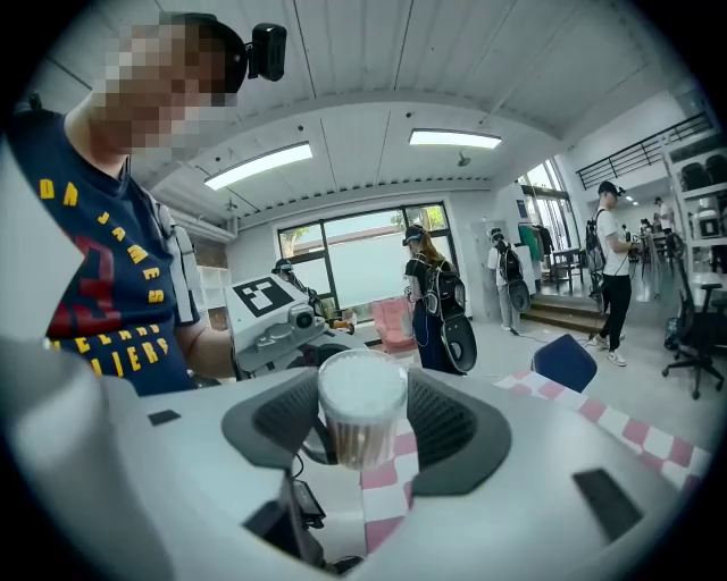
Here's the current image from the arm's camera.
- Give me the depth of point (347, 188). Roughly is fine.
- 2.92 m.
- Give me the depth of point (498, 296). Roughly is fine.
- 2.69 m.
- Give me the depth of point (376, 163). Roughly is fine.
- 2.29 m.
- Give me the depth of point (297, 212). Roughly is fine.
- 2.97 m.
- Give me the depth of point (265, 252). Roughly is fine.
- 3.08 m.
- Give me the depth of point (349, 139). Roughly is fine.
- 1.68 m.
